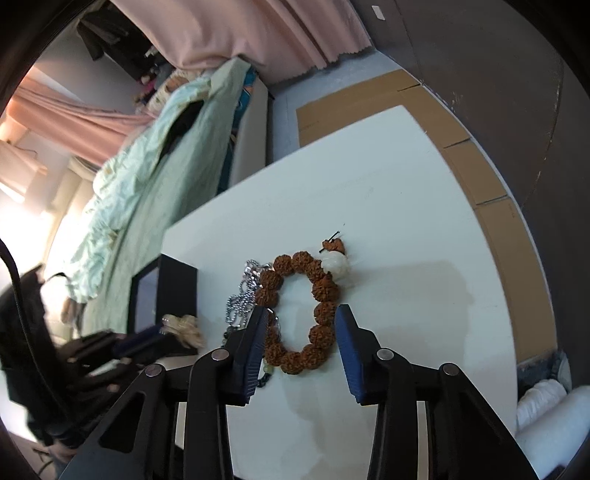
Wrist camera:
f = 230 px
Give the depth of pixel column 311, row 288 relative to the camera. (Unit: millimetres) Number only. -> 167
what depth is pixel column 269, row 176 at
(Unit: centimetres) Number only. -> 26.6
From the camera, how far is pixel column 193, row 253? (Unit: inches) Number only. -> 11.7
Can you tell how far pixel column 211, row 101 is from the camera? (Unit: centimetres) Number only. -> 66.6
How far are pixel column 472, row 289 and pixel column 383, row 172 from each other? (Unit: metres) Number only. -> 0.121
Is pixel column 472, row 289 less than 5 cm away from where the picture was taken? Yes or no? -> No.
